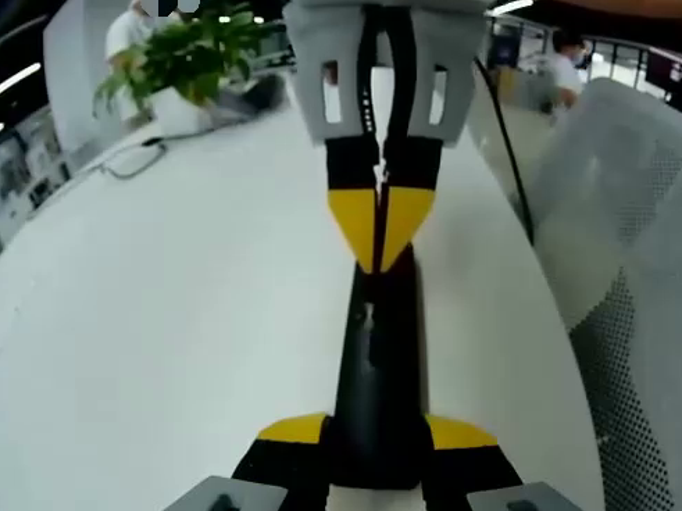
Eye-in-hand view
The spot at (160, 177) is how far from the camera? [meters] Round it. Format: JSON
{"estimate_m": 0.41}
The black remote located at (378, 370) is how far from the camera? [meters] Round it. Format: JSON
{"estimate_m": 0.14}
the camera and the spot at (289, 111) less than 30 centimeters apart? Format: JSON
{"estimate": false}
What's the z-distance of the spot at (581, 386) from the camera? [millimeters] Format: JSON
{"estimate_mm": 114}
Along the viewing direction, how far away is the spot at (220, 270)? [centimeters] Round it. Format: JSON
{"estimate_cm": 22}
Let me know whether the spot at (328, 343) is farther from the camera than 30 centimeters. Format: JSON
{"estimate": false}
